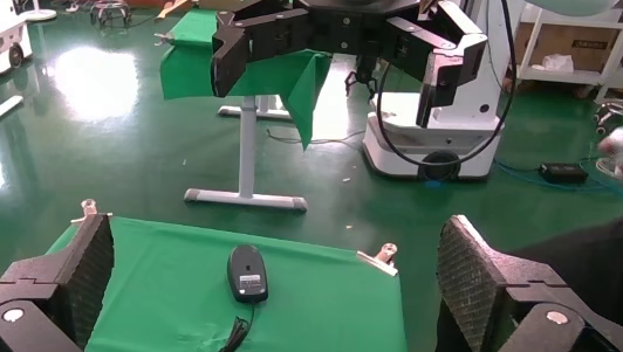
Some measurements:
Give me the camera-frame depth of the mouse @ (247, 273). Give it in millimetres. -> 929 mm
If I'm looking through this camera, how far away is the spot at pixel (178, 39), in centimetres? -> 217.2 cm
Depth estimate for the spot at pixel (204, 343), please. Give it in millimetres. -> 815 mm
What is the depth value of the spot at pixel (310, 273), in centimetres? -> 98.9 cm
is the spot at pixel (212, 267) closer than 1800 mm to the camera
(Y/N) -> Y
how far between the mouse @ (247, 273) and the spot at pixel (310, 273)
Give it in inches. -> 5.2 in
